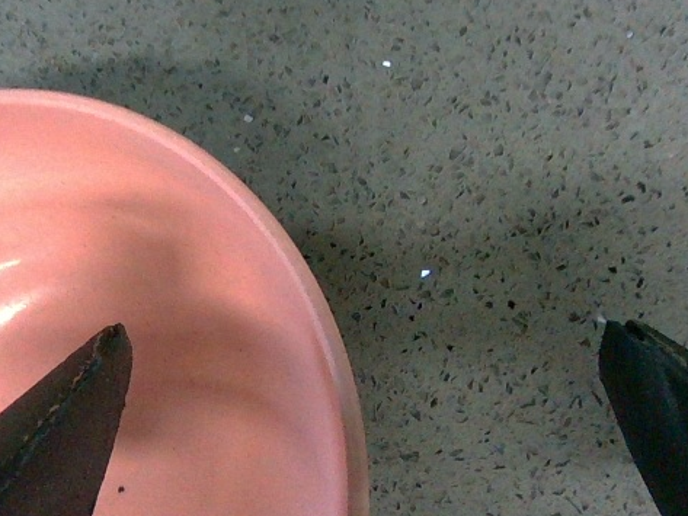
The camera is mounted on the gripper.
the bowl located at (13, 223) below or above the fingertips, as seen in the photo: above
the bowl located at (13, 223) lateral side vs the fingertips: left
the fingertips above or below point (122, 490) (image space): above
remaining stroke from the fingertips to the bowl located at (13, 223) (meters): 0.04
